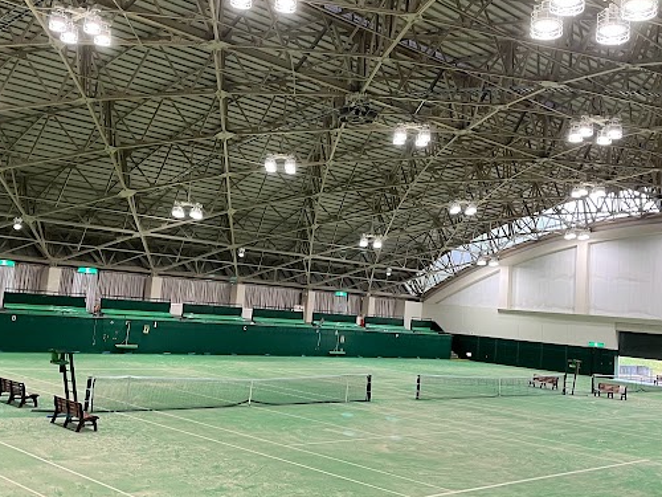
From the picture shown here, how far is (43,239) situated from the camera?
52071 mm

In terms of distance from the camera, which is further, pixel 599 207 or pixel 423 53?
pixel 599 207

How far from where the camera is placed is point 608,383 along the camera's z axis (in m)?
44.7

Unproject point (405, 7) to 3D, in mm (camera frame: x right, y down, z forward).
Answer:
(2395, -7714, 24221)

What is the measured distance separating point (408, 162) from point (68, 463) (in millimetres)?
34631

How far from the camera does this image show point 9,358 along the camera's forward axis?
1567 inches

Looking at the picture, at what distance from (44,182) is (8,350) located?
1044cm

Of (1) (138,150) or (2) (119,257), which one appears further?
(2) (119,257)

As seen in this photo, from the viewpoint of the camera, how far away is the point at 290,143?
141 ft

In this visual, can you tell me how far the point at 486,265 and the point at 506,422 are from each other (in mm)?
43820

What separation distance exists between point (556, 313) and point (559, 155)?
94.8ft

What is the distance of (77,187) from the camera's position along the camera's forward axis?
1904 inches

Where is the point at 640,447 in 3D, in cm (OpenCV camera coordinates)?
(976, 625, 2484)

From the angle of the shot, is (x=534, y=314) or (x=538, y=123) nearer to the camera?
(x=538, y=123)

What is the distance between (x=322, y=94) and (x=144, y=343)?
1028 inches

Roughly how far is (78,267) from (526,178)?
3318cm

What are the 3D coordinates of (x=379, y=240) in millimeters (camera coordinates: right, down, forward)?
(3407, -595, 54389)

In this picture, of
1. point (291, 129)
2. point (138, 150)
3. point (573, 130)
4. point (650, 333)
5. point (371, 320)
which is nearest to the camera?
point (573, 130)

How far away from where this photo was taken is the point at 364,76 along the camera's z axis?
104 ft

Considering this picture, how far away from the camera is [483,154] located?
44.9 meters

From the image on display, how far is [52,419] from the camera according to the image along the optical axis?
68.8 feet

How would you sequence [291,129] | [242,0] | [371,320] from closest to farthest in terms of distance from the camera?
[242,0], [291,129], [371,320]

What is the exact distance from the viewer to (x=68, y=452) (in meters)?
17.4
